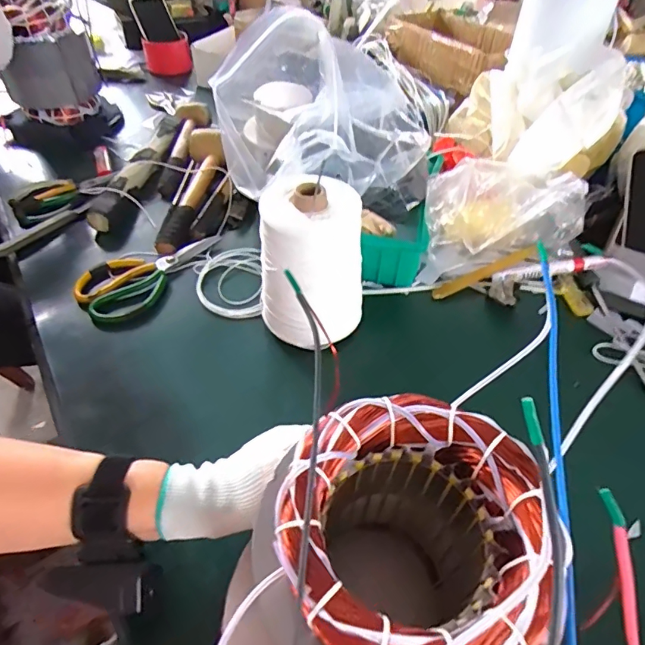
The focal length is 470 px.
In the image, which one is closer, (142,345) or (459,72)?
(142,345)

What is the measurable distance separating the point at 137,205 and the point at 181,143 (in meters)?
0.165

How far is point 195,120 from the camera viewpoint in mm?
843

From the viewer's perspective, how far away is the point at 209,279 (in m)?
0.607

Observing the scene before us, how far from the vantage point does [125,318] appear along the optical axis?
555 mm

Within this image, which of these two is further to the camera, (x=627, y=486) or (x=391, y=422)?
(x=627, y=486)

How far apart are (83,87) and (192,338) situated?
0.615 meters

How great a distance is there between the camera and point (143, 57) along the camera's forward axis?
1022mm

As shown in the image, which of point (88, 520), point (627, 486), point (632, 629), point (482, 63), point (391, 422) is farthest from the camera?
point (482, 63)

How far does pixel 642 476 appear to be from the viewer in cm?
51.5

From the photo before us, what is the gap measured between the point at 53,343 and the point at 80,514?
30.5cm

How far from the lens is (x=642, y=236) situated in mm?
579

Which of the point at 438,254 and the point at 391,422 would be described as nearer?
the point at 391,422

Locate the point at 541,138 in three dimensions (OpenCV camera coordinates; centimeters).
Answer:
(28.5, -24.0, 60.8)

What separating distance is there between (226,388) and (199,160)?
0.434 meters

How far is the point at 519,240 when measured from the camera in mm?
649

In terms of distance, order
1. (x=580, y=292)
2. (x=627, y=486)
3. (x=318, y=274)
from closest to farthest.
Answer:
(x=318, y=274) → (x=627, y=486) → (x=580, y=292)

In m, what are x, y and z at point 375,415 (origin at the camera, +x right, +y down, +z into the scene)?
(0.029, 0.051, 0.256)

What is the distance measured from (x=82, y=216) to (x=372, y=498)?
23.53 inches

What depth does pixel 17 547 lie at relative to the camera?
0.325 meters

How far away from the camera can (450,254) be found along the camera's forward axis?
642 mm

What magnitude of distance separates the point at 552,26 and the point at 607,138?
18.9 cm

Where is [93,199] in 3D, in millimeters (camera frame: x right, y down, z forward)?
(-340, -182, 691)
